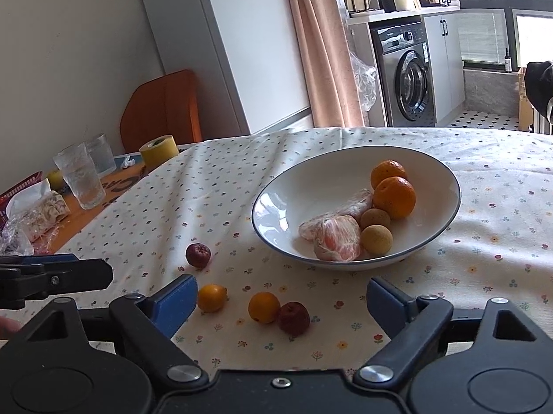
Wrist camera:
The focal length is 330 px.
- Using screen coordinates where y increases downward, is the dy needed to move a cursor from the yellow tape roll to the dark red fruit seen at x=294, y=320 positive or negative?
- Positive.
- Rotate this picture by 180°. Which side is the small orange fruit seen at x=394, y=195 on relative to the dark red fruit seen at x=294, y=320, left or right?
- Left.
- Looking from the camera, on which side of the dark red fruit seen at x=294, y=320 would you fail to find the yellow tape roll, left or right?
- Right.
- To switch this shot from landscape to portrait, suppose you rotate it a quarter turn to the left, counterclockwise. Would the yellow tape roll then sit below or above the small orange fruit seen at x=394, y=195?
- Below.
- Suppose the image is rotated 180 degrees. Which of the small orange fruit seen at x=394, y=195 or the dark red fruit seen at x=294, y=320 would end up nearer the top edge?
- The dark red fruit.
